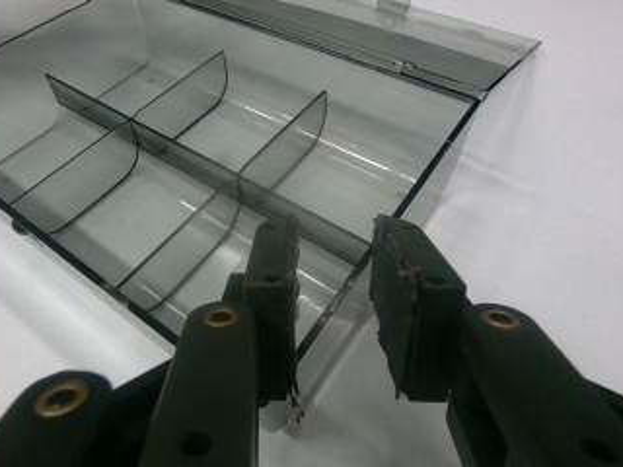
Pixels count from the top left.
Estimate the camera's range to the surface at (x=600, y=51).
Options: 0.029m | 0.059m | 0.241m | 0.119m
0.241m
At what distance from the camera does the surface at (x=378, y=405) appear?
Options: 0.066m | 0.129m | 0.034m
0.129m
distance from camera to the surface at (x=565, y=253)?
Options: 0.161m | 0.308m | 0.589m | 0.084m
0.161m
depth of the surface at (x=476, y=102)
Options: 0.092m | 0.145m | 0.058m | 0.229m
0.145m
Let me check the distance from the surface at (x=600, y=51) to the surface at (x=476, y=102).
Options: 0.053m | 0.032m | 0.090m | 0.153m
0.153m
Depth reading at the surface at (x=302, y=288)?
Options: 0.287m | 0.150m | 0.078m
0.150m
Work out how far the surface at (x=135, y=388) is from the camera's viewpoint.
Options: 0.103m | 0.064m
0.064m
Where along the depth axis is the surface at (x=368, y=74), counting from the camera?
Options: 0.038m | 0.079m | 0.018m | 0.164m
0.164m
